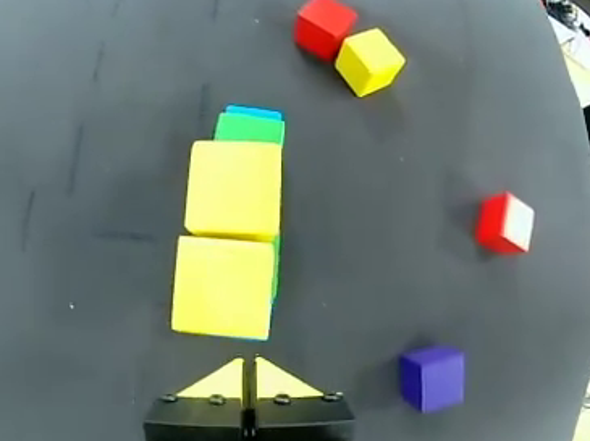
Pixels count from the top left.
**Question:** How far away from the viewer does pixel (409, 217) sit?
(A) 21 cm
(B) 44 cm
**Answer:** A

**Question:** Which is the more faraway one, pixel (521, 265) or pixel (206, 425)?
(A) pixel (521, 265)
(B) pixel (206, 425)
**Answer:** A

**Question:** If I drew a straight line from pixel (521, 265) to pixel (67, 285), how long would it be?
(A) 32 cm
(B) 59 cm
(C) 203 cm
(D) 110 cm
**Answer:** A

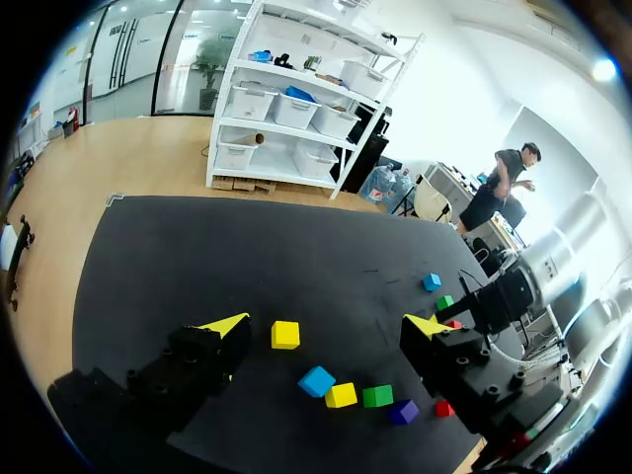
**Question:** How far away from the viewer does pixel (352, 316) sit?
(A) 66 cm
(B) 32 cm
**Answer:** B

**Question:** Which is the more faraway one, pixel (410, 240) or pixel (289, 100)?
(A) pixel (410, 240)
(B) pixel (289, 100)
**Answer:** B

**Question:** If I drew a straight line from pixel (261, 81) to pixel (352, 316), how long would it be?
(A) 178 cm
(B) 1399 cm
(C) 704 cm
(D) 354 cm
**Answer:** A

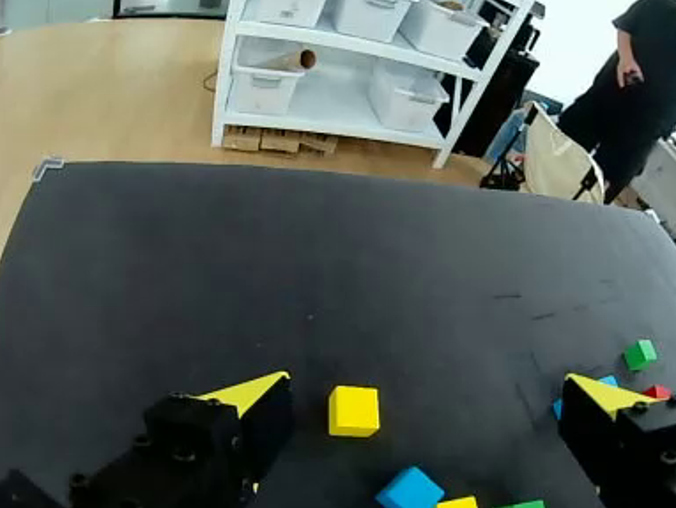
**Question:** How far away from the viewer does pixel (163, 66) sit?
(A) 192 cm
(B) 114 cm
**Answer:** A

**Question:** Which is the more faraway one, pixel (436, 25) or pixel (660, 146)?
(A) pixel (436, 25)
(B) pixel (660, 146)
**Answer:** B

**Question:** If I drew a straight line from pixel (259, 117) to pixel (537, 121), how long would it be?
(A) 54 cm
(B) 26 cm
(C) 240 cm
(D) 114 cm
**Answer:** D

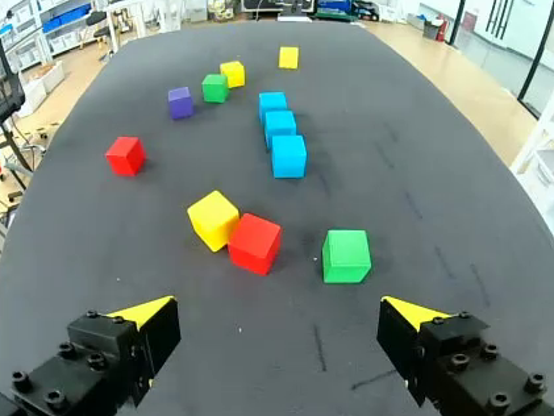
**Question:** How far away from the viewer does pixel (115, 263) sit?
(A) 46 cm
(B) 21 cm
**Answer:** B

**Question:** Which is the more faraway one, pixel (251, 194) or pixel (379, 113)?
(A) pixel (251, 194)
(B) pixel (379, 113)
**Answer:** B

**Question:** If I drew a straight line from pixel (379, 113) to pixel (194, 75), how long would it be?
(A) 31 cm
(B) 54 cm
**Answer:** A

